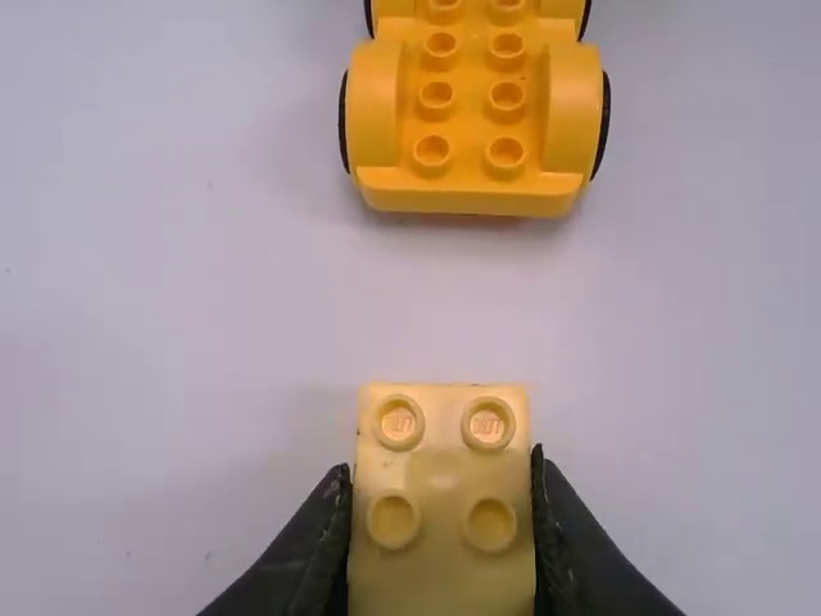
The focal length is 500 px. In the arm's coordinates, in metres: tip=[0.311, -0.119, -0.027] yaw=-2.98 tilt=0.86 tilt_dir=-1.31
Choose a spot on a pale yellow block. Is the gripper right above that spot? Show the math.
Pale yellow block: pixel (443, 449)
Where the gripper would land: (424, 494)
Offset right in the picture ≈ 0.004 m
Offset up in the picture ≈ 0.007 m
Picture right, in the arm's axes = (cos(yaw), sin(yaw)) = (cos(-2.98), sin(-2.98)) = (-0.987, -0.161)
Picture up, in the arm's axes = (-sin(yaw), cos(yaw)) = (0.161, -0.987)
Move = offset right × picture right + offset up × picture up = 0.004 × (-0.987, -0.161) + 0.007 × (0.161, -0.987) = (-0.003, -0.008) m
Goal = tip + move = (0.311, -0.119) + (-0.003, -0.008) = (0.308, -0.127) m
Length of the move = √((-0.003)² + (-0.008)²) = 0.009 m
Lined up (within 0.02 m)? 0.009 < 0.02, so yes
